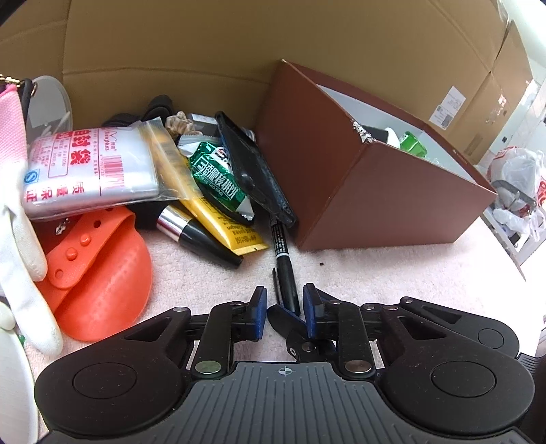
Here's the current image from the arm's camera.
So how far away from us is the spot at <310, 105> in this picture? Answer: about 185 millimeters
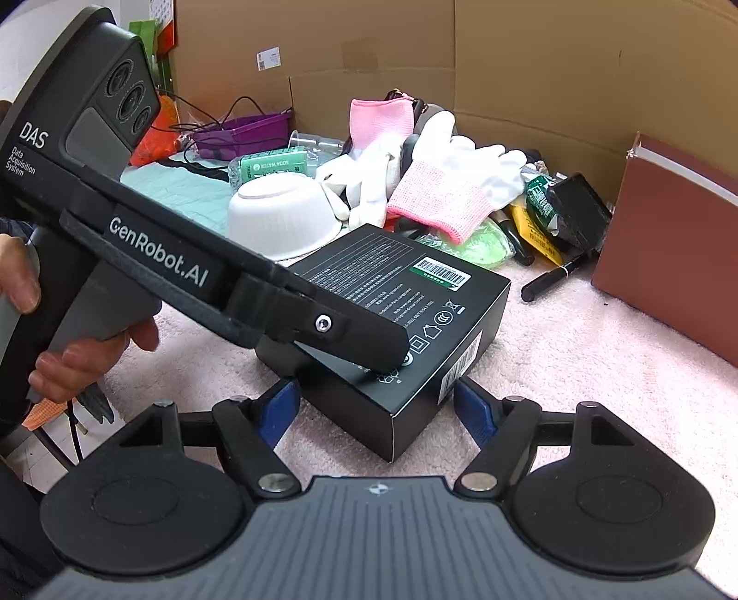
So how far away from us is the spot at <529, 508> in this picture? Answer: about 47 millimeters
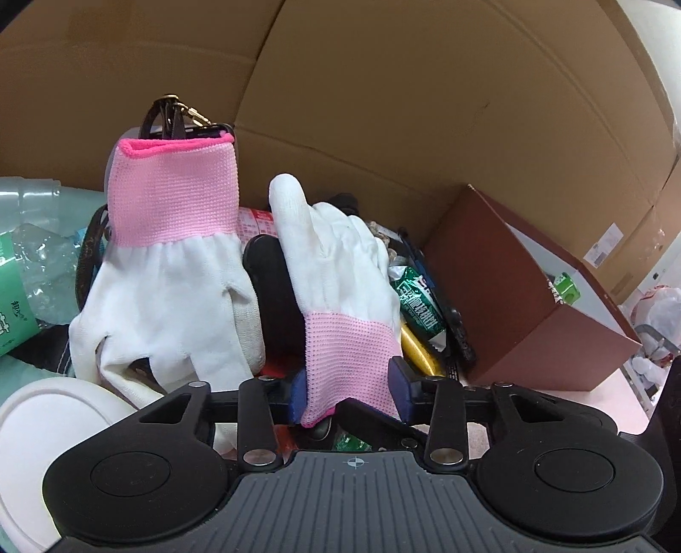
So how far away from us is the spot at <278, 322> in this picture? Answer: about 151 millimeters
